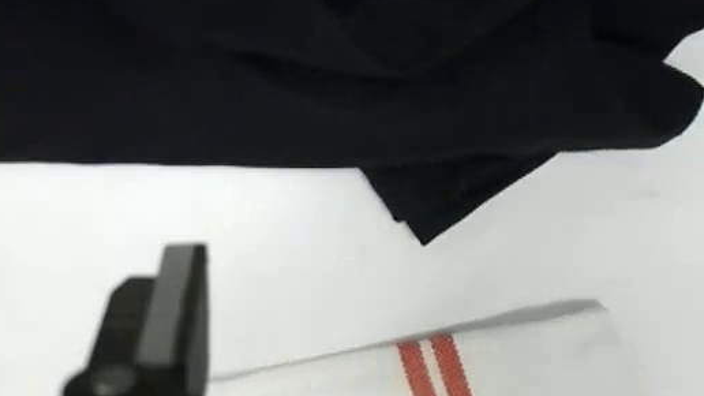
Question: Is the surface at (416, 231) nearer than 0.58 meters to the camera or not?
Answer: yes

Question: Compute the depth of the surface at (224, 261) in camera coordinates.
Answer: Its depth is about 0.453 meters.

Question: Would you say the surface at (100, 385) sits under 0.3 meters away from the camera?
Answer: yes

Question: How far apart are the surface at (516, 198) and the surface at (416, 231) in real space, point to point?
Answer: It comes to 0.044 meters.

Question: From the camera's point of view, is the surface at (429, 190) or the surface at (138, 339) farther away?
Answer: That's the surface at (429, 190).

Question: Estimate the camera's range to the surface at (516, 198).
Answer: The depth is 0.432 meters.

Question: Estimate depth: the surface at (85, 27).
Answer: Its depth is about 0.427 meters.

